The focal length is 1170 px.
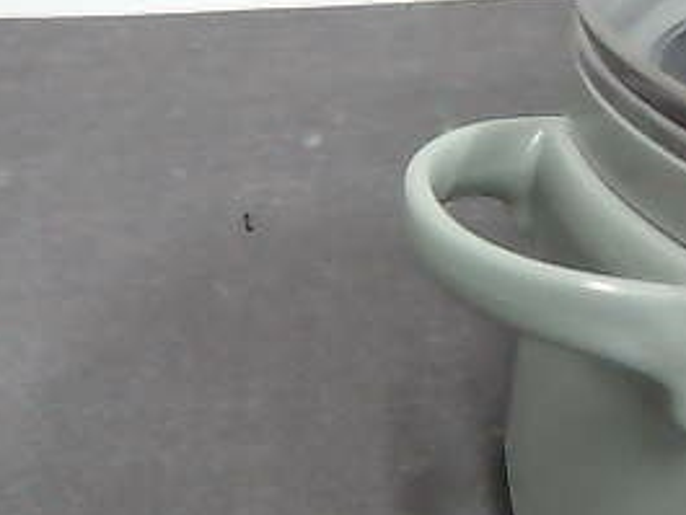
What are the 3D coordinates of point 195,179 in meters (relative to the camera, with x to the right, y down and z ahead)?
(-0.065, -0.034, 0.522)

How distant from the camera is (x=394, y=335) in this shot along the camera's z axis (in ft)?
1.327

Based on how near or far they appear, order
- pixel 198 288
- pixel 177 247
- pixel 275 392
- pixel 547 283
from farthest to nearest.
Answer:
pixel 177 247 > pixel 198 288 > pixel 275 392 > pixel 547 283

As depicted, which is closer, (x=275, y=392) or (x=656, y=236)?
(x=656, y=236)

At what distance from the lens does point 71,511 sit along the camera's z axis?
1.058 ft

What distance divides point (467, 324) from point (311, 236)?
0.088 meters

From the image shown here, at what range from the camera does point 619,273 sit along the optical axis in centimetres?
19.4

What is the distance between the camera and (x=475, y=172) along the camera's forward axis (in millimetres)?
230

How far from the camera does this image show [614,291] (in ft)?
0.573

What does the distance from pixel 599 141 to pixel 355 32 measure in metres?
0.508

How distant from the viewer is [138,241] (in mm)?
468

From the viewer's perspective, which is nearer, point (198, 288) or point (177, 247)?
point (198, 288)

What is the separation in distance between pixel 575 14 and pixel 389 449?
0.155 m

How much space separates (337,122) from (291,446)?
0.851 ft

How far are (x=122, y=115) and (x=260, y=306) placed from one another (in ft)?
0.690

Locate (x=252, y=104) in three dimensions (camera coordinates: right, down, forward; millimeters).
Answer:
(-46, -77, 602)

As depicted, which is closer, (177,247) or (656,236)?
(656,236)

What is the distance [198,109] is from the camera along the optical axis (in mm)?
596

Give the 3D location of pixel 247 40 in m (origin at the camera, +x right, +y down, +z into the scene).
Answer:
(-0.056, -0.126, 0.694)

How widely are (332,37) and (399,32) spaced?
0.040 metres

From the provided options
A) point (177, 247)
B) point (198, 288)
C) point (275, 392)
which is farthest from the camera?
point (177, 247)

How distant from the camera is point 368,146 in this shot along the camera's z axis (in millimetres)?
553

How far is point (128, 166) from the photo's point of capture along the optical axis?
1.757 feet
